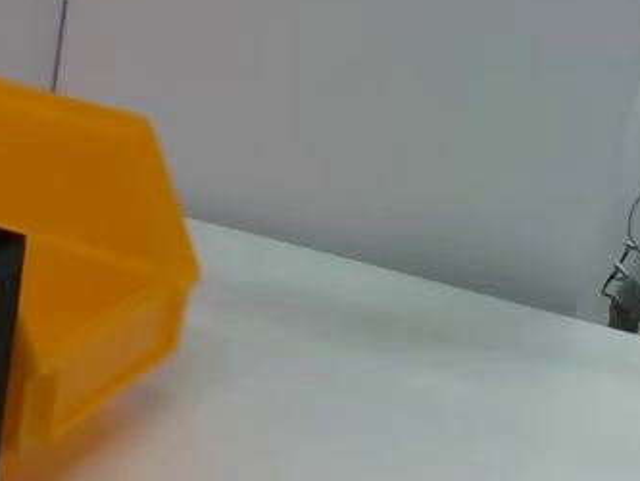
the point at (225,72) camera distance - 82.5 cm
lens-to-point at (527,304) distance - 81.7 cm
the point at (539,391) or the point at (435,262) farther away - the point at (435,262)
the point at (206,478) depth from viewpoint - 45.5 cm
range to the point at (567,124) - 78.3 cm
